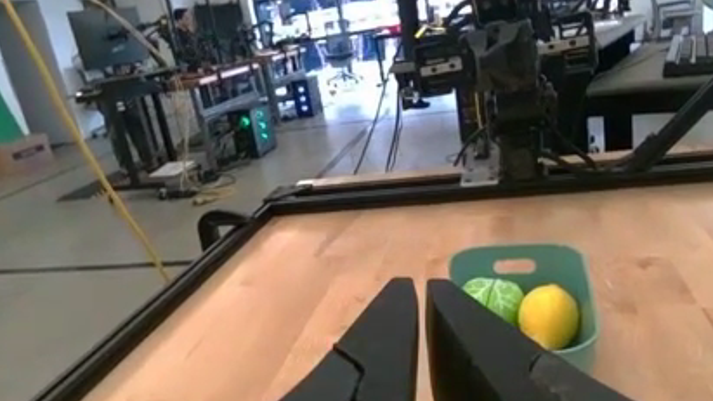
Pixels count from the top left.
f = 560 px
Q: I'd like the distance from the camera to the spot at column 224, row 19. Measure in inches. Format: JSON
A: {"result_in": 197.0}
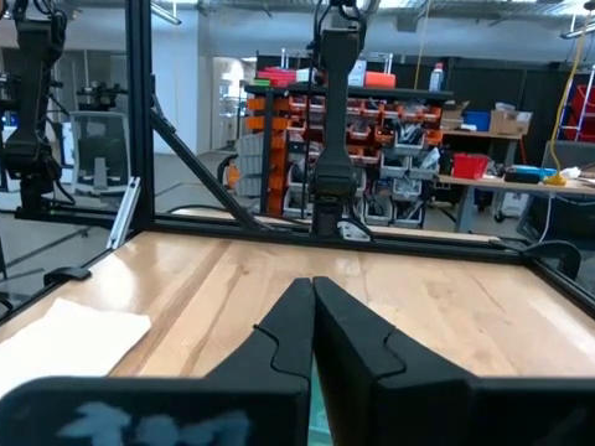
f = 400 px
Q: I'd like the distance from the camera to the spot at column 552, row 91. Measure in inches. Format: JSON
A: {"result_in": 151.6}
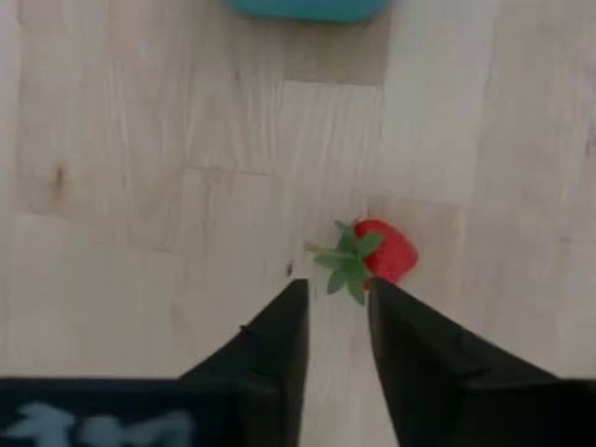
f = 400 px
Q: I'd like the distance from the camera to the spot at column 97, row 66. Measure in inches. Format: JSON
A: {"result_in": 8.0}
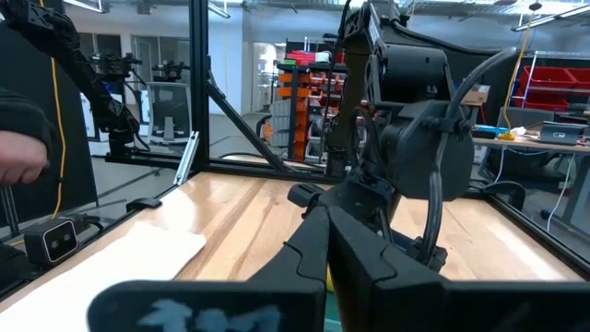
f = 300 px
Q: I'd like the distance from the camera to the spot at column 179, row 212. Measure in inches. Format: JSON
A: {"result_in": 22.0}
